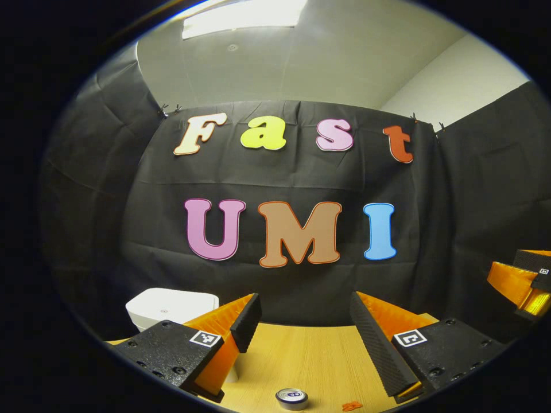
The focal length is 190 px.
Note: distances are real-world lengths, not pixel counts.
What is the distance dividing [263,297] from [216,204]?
1.643 ft

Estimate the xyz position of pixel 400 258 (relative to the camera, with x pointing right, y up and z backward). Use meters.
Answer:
(0.496, -0.244, -0.580)

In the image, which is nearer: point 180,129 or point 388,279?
point 388,279

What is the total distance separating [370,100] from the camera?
1568 millimetres

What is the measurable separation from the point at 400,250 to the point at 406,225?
4.69 inches

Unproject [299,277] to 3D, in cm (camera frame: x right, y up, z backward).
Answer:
(9.0, -33.5, -69.9)

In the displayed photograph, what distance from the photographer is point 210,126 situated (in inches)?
33.92

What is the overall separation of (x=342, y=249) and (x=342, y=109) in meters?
0.807

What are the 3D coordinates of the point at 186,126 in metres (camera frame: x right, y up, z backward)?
(-0.548, 0.521, -0.882)

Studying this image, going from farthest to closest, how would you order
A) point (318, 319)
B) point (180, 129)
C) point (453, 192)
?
1. point (180, 129)
2. point (318, 319)
3. point (453, 192)

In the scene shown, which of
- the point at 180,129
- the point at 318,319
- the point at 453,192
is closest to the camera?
the point at 453,192

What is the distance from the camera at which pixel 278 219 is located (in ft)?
2.349

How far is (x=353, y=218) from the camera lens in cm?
69.5

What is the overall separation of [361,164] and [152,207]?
1030 millimetres

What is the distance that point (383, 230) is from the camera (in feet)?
2.072

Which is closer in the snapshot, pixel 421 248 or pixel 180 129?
pixel 421 248

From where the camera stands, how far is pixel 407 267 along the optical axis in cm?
55.4

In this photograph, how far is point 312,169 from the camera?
753mm

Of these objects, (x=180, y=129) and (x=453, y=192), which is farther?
(x=180, y=129)

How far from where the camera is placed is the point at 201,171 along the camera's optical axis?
0.808 metres

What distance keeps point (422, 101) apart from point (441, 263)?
1.325 metres

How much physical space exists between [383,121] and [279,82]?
144.2cm

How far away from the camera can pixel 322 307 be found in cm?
66.4
